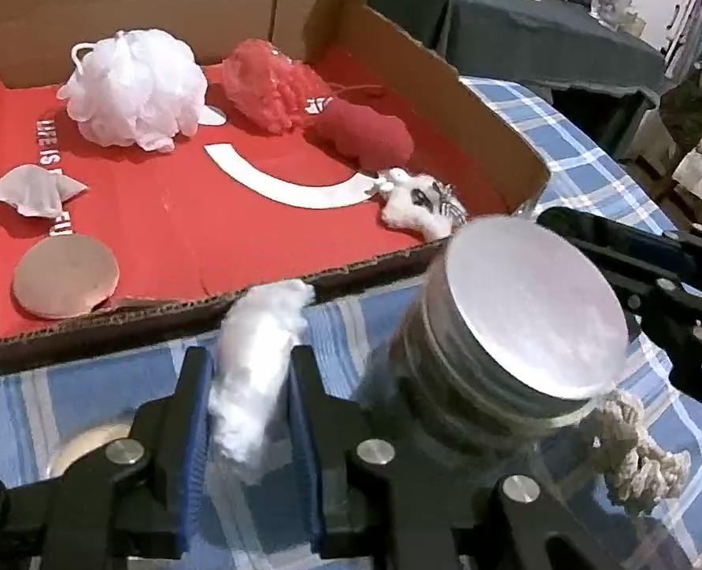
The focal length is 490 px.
The depth of the spot at pixel <142, 399> is 18.4 cm.
Along the camera's viewing axis, the spot at pixel <400, 234> is 30.4 cm out.
The depth at the spot at pixel <524, 301> is 11.1 cm.
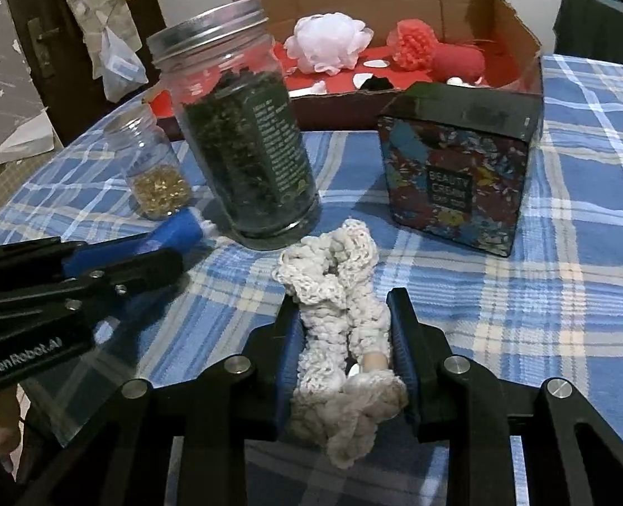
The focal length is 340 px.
The depth of the spot at pixel <226, 351> is 15.4 cm.
Along the camera's viewing axis, the spot at pixel <65, 222> is 28.7 cm out.
The depth at the spot at pixel <436, 106> is 13.1 cm.
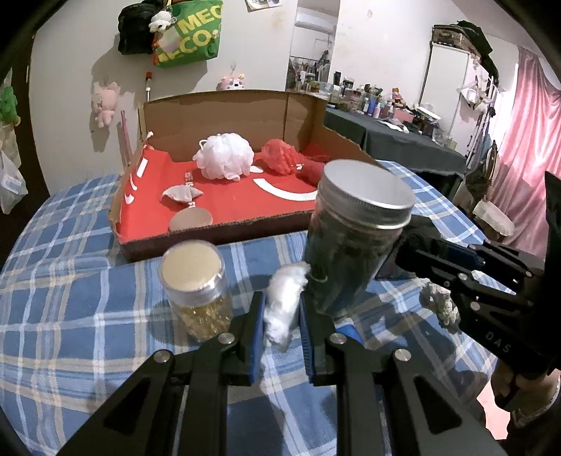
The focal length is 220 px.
The depth of the spot at pixel <366, 168> is 12.2 cm.
Along the camera's viewing axis, the spot at pixel <441, 299> is 18.4 cm out.
The depth at the spot at pixel <174, 218> is 23.9 cm.
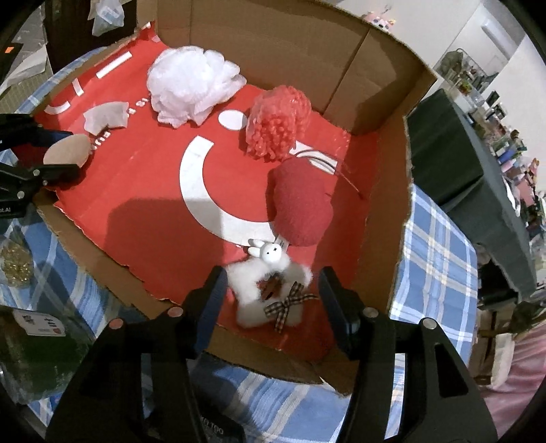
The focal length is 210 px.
The depth of the spot at pixel <200, 342> is 6.9 cm.
Along the camera's viewing axis, the spot at pixel <98, 254> is 10.7 cm out.
The depth at the spot at pixel <418, 174> is 67.2 cm.
